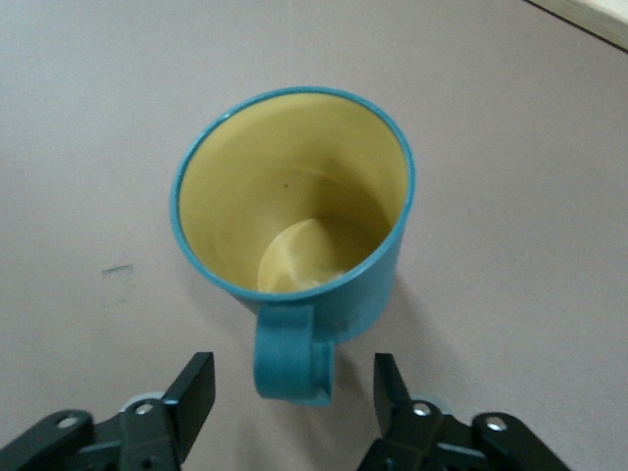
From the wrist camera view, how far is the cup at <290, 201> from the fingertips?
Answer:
roughly 0.092 m
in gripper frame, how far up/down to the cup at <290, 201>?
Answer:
0.079 m up
